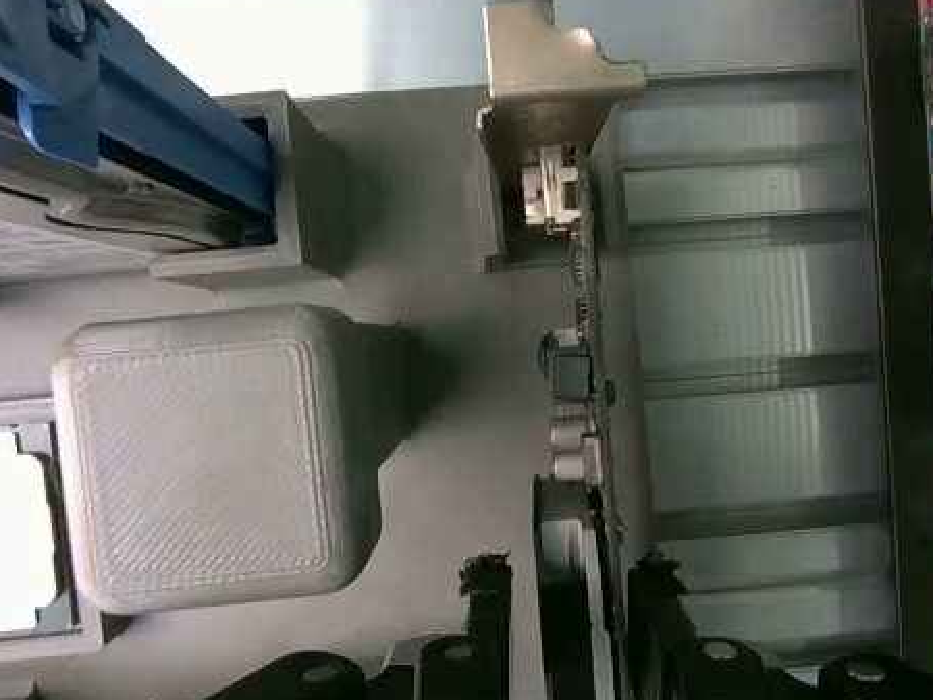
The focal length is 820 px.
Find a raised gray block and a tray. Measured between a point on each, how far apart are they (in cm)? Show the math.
Raised gray block: at (219, 453), depth ≈ 7.7 cm
Tray: at (424, 466), depth ≈ 21.7 cm
Difference in the image plane ≈ 2.1 cm
Depth difference = 21.7 − 7.7 = 14.0 cm
Total distance = √(difference in the image plane² + depth difference²) = √(2.1² + 14.0²) = 14.2 cm
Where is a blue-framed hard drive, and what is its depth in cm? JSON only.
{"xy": [50, 71], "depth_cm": 8.5}
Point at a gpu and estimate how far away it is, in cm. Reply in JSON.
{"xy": [580, 466], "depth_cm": 15.0}
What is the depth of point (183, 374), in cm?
7.6
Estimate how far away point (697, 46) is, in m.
0.22
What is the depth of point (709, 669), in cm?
10.2
